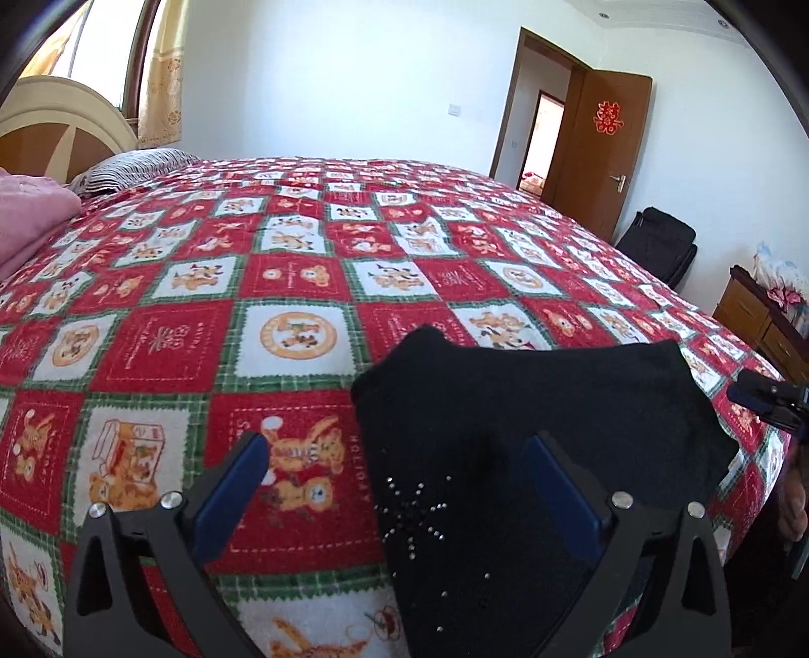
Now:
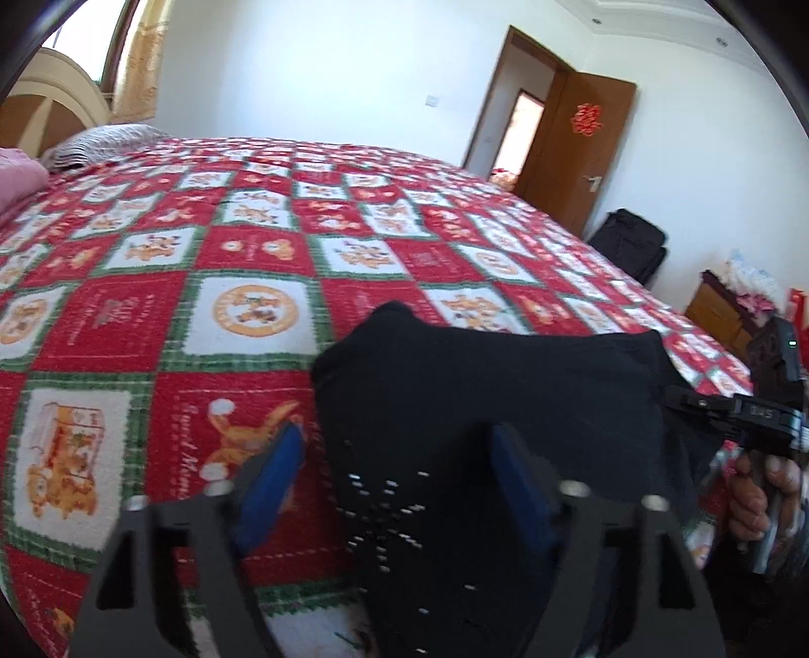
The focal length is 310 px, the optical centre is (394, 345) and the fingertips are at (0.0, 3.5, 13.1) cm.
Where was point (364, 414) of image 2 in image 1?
[396, 428]
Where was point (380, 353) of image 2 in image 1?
[410, 374]
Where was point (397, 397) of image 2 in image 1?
[425, 412]
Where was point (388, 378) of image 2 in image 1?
[417, 396]
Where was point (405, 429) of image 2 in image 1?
[431, 440]
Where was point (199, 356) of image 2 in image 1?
[250, 378]
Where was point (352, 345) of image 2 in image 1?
[386, 367]
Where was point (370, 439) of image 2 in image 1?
[401, 449]
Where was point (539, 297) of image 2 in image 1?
[563, 309]
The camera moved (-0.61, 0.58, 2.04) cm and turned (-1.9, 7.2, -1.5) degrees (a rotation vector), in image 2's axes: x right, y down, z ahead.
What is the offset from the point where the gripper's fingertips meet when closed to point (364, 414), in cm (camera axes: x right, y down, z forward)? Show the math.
In image 1: (396, 428)
Lens distortion: too large to triangulate
Depth: about 12.0 cm
Right of the camera = (x - centre x) * depth / focal length = (364 - 394) * 12.0 / 310 = -1.2 cm
Down from the camera = (y - centre y) * depth / focal length = (414 - 345) * 12.0 / 310 = 2.7 cm
From the fingertips = (right, down, depth) - fingertips = (-1.2, 2.7, 12.0) - (0.0, 3.5, 13.1) = (-1.2, -0.8, -1.1) cm
Between the fingers? yes
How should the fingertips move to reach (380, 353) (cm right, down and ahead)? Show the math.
In image 1: (410, 374)
Lens distortion: too large to triangulate
Depth: about 13.9 cm
Right of the camera = (x - centre x) * depth / focal length = (380 - 394) * 13.9 / 310 = -0.6 cm
Down from the camera = (y - centre y) * depth / focal length = (353 - 345) * 13.9 / 310 = 0.4 cm
From the fingertips = (right, down, depth) - fingertips = (-0.6, 0.4, 13.9) - (0.0, 3.5, 13.1) = (-0.6, -3.1, 0.8) cm
Between the fingers? no
